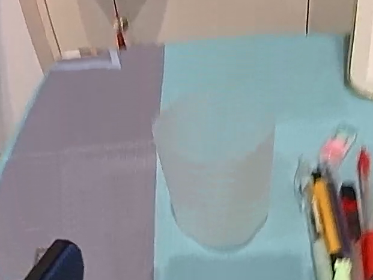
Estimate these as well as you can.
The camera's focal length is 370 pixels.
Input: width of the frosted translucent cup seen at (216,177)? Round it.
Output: Just about 7 centimetres.
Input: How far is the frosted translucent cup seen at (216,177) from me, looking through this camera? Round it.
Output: Roughly 20 centimetres from the viewpoint.
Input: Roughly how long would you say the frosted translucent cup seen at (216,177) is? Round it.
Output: 11 centimetres or so.
